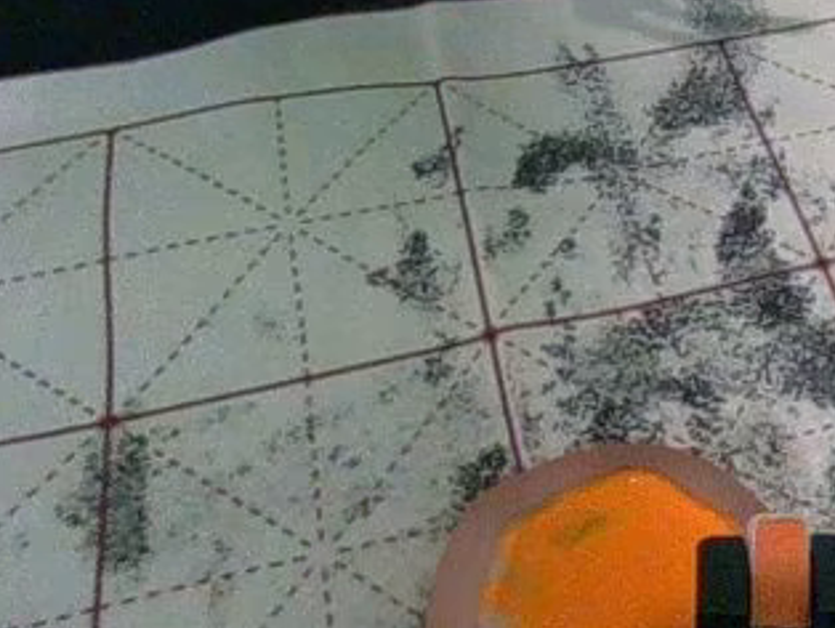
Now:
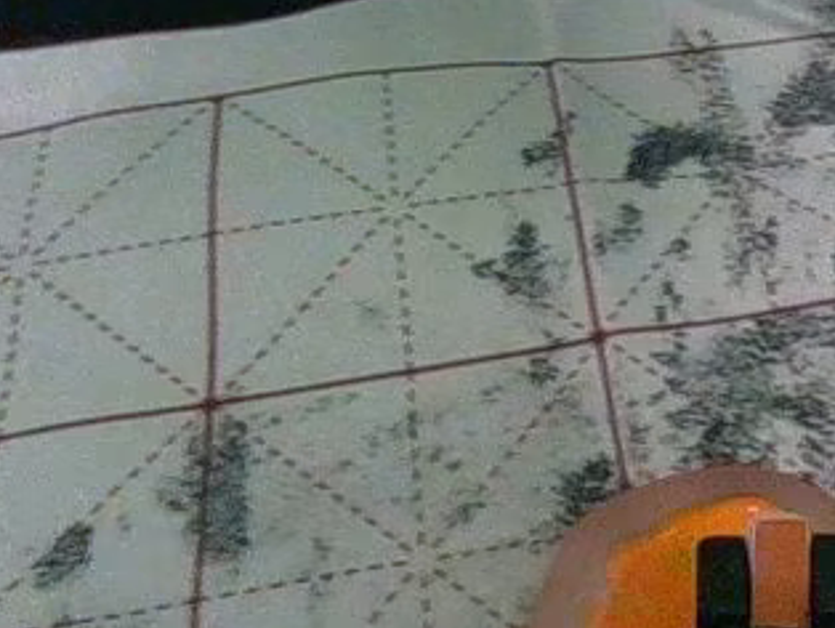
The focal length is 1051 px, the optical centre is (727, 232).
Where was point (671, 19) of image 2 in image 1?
[555, 36]
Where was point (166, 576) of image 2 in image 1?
[65, 587]
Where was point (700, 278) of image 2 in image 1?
[588, 273]
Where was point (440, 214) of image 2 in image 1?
[333, 228]
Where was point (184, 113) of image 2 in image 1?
[77, 147]
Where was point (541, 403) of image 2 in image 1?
[435, 399]
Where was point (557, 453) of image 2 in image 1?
[452, 446]
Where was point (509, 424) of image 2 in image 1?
[404, 421]
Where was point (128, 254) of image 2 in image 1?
[23, 284]
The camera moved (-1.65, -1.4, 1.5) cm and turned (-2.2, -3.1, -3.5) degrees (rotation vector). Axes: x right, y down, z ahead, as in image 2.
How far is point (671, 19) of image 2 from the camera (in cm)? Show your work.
Same point in image 1: (555, 36)
Lens distortion: small
Without the rotation = (555, 36) rotated by (2.2, 3.1, 3.5) degrees = (625, -13)
Disparity in x = 625 - 671 = -46 px
Pixels from centre = 625 - 727 = -102 px
Depth = (focal length * move right - pixels from centre * move ahead) / disparity = (1051 * (-1.65) - (-102) * 1.5) / (-46) = (-1734.15 - (-153)) / (-46) = -1581.15 / (-46) = 34.4 cm
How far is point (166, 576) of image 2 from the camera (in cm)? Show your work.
Same point in image 1: (65, 587)
Lens distortion: too large to triangulate
Estimated depth: about 23.5 cm
